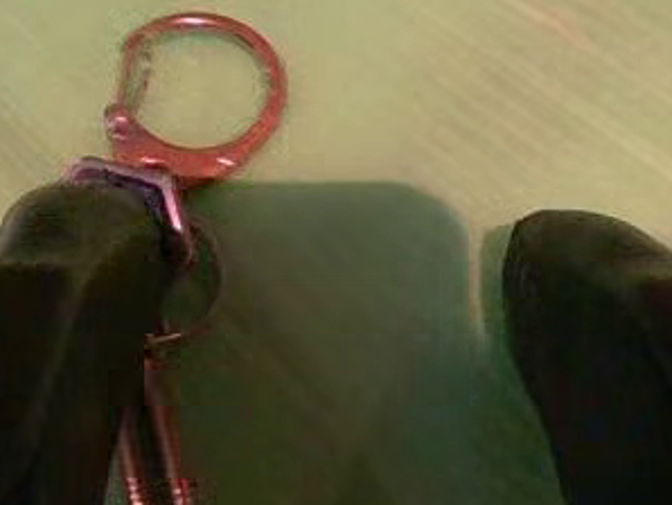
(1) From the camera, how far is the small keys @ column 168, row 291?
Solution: I'd say 11.0 centimetres.
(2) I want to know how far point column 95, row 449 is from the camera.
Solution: Point column 95, row 449 sits about 8.7 centimetres away.
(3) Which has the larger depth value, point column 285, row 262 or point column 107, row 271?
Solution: Point column 285, row 262, by depth.
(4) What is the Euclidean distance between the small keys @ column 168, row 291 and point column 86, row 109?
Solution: I'd say 2.8 centimetres.
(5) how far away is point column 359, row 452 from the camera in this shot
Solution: Point column 359, row 452 sits about 10.2 centimetres away.
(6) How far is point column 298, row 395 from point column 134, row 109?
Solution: It comes to 4.3 centimetres.
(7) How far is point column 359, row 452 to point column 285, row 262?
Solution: approx 2.4 centimetres
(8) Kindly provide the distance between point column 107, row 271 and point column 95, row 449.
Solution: roughly 1.7 centimetres
